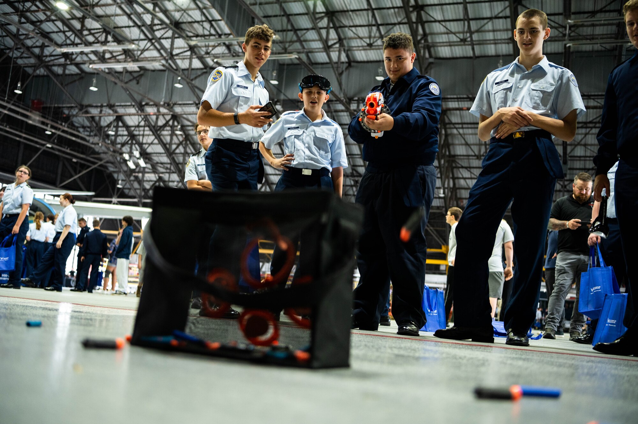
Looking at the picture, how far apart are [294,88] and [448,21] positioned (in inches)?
232

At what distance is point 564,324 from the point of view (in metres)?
16.2

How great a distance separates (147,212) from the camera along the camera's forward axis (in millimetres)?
15898

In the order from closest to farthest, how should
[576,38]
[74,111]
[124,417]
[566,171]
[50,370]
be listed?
[124,417] → [50,370] → [576,38] → [566,171] → [74,111]

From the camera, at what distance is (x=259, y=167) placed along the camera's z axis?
11.9 ft

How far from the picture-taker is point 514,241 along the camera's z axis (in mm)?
2910

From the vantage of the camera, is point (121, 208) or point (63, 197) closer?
point (63, 197)

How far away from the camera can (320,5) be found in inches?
605

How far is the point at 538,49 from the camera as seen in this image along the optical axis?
3021mm

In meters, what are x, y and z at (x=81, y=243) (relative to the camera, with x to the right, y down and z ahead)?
(-4.96, 0.65, 10.67)

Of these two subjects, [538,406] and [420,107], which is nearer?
[538,406]

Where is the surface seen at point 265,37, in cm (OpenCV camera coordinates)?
(-37, -122, 355)

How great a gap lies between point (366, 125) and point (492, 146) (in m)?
0.78

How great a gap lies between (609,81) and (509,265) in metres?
3.89

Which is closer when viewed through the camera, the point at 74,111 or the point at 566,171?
the point at 566,171

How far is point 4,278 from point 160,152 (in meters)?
19.1

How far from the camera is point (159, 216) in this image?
1354mm

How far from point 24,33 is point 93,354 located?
23787mm

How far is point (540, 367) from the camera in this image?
1.65 m

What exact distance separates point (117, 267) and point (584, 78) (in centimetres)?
1439

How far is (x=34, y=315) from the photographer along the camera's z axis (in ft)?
6.59

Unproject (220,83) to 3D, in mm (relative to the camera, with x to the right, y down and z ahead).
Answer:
(-663, -866, 3436)

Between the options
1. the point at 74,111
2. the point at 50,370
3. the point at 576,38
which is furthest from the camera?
the point at 74,111
